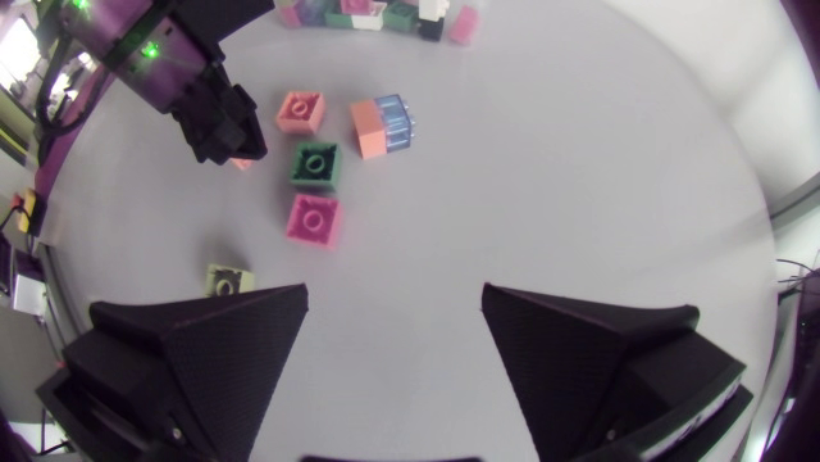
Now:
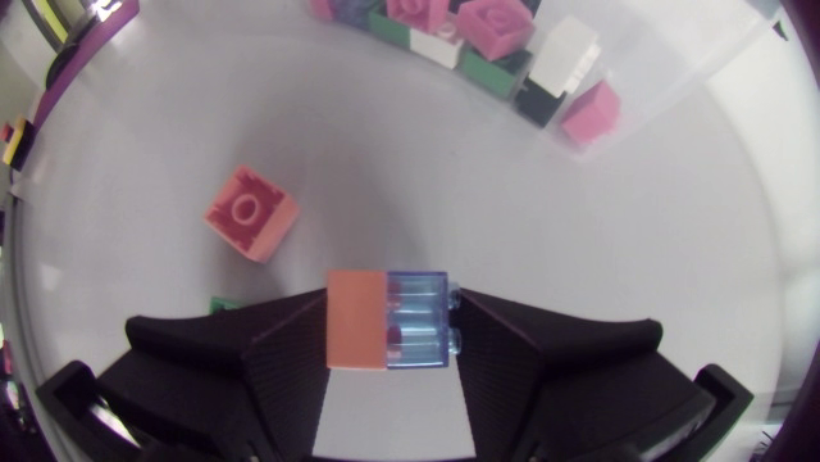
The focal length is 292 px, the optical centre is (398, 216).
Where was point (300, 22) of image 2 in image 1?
[278, 33]
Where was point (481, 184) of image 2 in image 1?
[412, 73]
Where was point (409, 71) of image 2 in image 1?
[356, 38]
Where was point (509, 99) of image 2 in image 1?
[414, 33]
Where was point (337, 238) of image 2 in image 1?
[348, 114]
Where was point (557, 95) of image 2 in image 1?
[436, 20]
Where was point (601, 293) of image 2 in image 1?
[504, 104]
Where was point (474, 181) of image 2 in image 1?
[408, 73]
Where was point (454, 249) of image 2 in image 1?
[409, 101]
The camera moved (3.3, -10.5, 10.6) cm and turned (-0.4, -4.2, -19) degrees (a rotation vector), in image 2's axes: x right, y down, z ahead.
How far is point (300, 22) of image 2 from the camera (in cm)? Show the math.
In image 1: (278, 33)
Lens distortion: too large to triangulate
Estimated depth ≈ 18.4 cm
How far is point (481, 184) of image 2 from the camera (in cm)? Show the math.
In image 1: (412, 73)
Lens distortion: too large to triangulate
Estimated depth ≈ 14.2 cm
